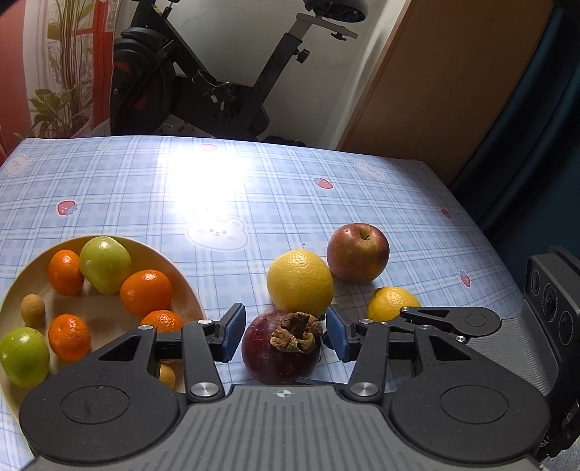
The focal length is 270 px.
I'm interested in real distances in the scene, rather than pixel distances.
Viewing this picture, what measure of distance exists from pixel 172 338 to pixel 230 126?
1.021 meters

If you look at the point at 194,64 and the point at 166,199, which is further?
the point at 194,64

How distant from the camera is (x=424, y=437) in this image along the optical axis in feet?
0.134

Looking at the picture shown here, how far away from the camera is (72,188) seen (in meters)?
0.252

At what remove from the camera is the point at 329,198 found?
388 mm

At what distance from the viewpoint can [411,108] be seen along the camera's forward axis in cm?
53.2

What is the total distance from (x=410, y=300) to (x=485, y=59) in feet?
2.027

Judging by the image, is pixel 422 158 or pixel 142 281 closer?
pixel 142 281

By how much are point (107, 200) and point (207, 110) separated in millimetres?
841

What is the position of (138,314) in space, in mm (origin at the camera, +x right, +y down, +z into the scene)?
(-112, 51, 173)

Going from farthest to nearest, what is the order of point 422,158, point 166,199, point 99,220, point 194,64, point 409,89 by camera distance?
1. point 194,64
2. point 422,158
3. point 409,89
4. point 166,199
5. point 99,220

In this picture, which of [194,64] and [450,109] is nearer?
[450,109]

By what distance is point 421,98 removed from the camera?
0.507 m

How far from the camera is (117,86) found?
2.737ft

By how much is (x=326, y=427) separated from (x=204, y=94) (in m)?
0.872

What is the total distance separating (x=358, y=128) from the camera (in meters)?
0.600

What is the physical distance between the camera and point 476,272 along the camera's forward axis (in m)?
0.393

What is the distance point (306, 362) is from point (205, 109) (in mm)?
1059

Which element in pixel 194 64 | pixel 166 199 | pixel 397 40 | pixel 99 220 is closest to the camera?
pixel 99 220

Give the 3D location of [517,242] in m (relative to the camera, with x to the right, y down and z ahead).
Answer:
(0.522, -0.007, 0.457)

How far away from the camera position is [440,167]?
623 mm

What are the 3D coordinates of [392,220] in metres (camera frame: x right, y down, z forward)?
(0.160, -0.039, 0.403)

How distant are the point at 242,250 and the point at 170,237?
7.7 cm
